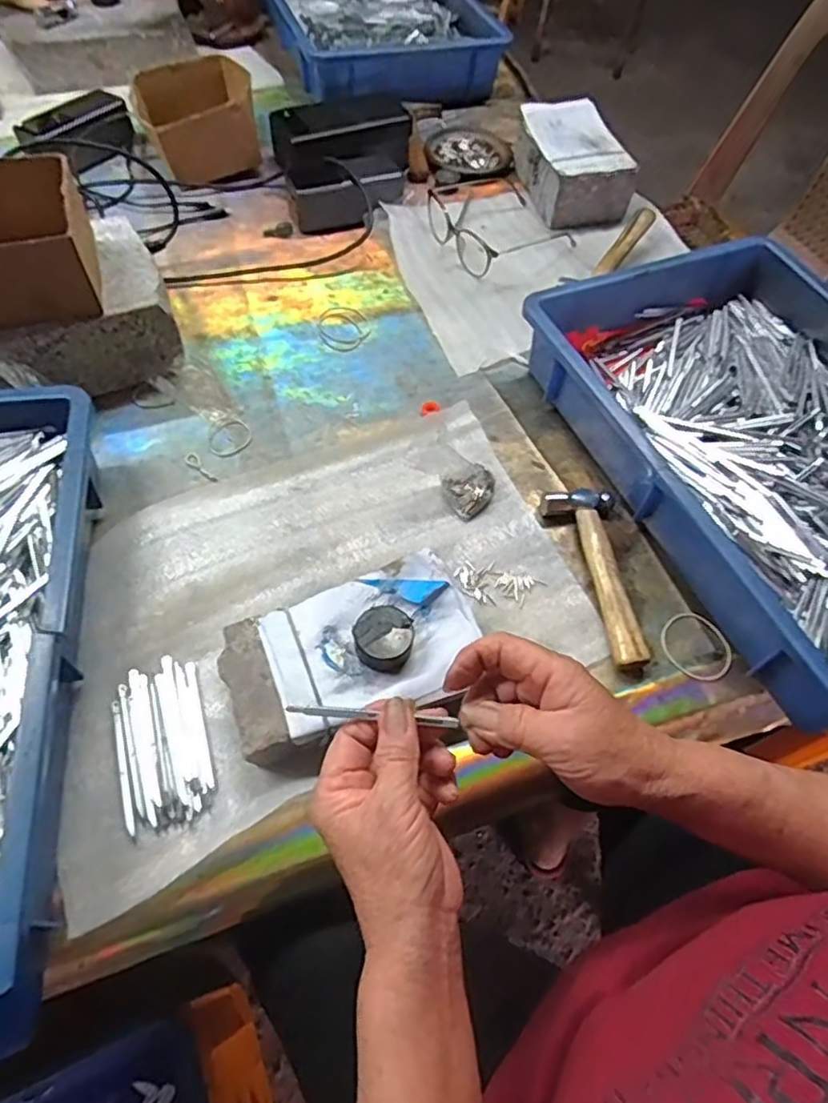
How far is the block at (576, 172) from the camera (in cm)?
76.9
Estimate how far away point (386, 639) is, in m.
0.403
